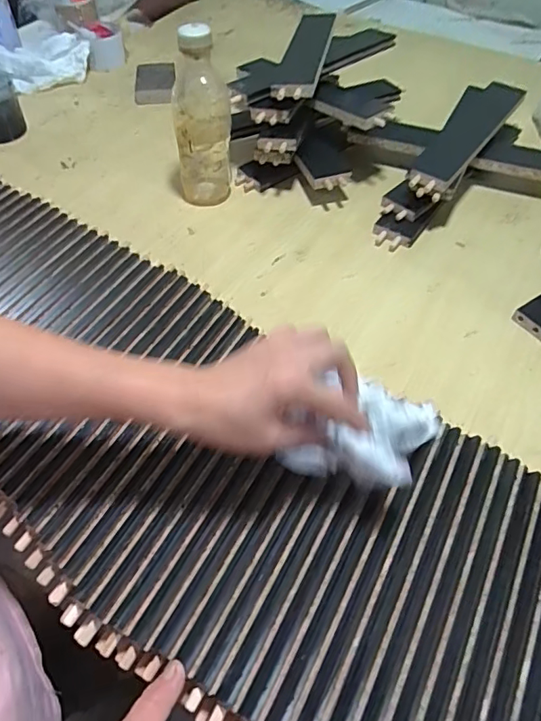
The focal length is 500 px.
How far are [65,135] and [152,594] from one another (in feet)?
2.526

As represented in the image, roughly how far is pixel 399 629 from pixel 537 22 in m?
1.353

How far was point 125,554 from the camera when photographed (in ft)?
1.243

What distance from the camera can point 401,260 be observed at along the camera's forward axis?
2.222 ft

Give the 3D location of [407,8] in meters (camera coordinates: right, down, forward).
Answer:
(0.314, -0.814, 1.226)

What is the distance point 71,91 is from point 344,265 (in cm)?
63.7

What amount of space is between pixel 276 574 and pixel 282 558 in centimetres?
1.3

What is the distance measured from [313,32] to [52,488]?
777mm

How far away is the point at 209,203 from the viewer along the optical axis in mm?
739

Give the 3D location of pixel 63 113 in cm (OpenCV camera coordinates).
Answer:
(-36.9, -43.4, 89.0)

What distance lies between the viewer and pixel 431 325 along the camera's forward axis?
0.605m

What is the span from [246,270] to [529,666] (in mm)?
493

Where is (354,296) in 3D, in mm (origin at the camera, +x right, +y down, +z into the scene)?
(102, -76, 630)

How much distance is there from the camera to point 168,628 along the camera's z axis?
35.0 centimetres

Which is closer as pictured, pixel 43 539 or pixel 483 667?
pixel 483 667

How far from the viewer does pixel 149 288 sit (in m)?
0.560

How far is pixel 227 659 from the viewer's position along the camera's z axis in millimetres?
340

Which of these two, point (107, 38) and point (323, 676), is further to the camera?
point (107, 38)

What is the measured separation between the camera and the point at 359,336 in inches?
23.08

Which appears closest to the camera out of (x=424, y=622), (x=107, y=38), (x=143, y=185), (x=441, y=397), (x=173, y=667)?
(x=173, y=667)

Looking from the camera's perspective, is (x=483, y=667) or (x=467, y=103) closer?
(x=483, y=667)

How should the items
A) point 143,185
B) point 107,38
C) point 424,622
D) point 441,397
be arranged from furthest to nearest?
point 107,38
point 143,185
point 441,397
point 424,622

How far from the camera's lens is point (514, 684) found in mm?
339
